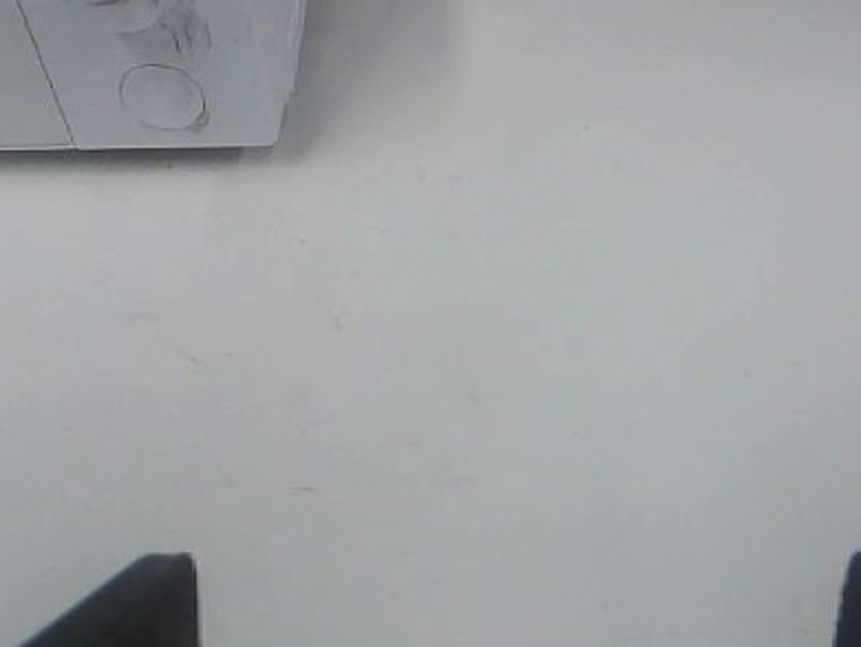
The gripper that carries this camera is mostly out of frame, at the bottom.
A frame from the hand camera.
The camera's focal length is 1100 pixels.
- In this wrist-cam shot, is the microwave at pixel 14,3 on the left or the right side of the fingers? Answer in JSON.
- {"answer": "left"}
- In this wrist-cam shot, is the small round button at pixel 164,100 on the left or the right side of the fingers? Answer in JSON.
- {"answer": "left"}
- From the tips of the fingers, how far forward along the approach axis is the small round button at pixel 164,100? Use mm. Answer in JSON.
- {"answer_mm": 398}
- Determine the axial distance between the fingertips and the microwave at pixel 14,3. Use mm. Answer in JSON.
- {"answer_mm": 374}
